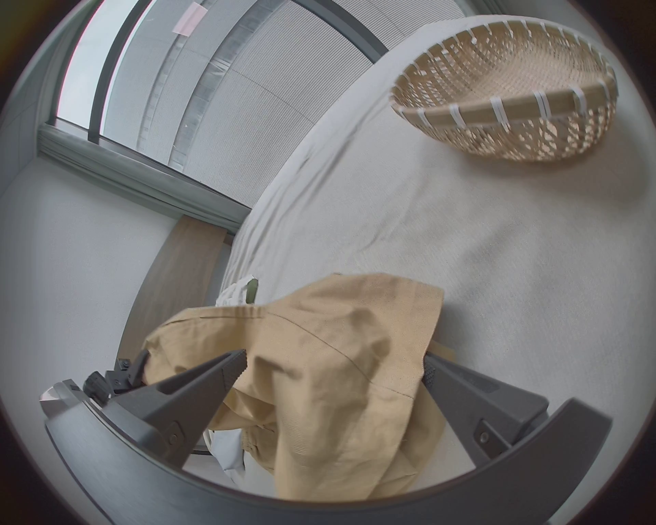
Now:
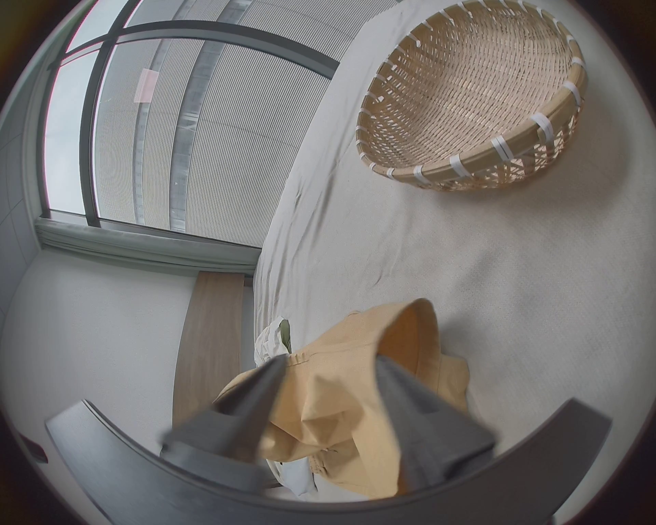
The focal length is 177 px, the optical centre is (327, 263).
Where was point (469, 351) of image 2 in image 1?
[467, 336]
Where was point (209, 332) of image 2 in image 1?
[175, 278]
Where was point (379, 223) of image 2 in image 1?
[387, 186]
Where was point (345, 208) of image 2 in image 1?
[353, 171]
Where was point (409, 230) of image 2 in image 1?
[420, 194]
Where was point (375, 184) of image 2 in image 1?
[393, 151]
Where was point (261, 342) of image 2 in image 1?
[224, 298]
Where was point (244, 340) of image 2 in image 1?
[209, 295]
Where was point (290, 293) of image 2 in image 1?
[268, 252]
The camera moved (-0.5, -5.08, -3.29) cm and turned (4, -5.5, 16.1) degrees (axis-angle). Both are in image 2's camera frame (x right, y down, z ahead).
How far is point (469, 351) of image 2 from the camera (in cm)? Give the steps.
In image 1: (467, 336)
Lens distortion: too large to triangulate
Depth by eye: about 12.2 cm
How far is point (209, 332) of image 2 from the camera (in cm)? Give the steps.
In image 1: (175, 278)
Lens distortion: too large to triangulate
Depth by eye: about 97.9 cm
